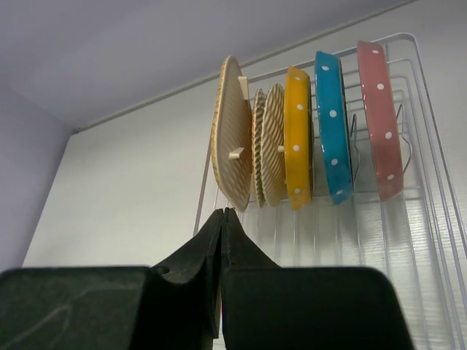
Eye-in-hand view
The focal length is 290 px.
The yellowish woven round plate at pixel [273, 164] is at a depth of 33.1 centimetres.
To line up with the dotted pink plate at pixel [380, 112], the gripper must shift right.
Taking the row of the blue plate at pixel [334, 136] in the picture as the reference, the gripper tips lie below it.
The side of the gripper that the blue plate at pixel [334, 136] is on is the right.
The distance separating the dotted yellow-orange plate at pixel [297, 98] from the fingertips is 19.9 centimetres.
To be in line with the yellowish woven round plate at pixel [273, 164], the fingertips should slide 5.0 centimetres right.
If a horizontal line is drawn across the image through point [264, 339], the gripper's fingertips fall above it.
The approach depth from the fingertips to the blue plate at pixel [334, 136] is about 12.8 centimetres.
